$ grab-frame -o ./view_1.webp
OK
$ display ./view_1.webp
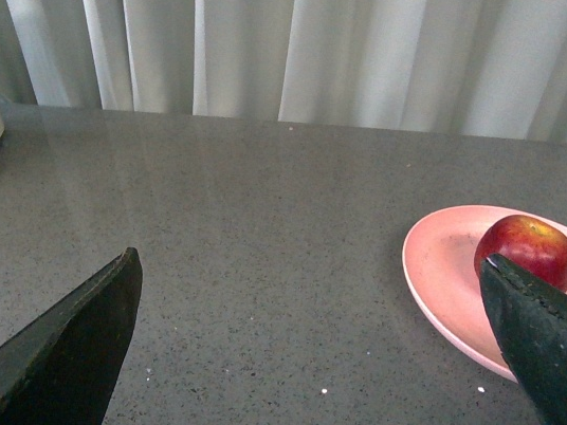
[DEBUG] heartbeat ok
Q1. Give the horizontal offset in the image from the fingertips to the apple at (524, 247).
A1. Right 216mm

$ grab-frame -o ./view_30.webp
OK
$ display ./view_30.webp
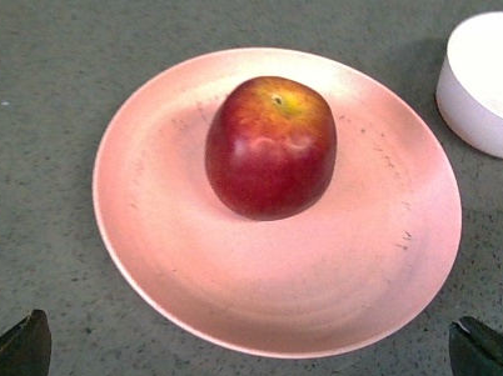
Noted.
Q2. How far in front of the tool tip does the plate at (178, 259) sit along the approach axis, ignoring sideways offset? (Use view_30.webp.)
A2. 176mm

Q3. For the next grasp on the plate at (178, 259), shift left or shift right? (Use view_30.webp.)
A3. Left

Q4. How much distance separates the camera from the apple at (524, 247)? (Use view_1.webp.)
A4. 367mm

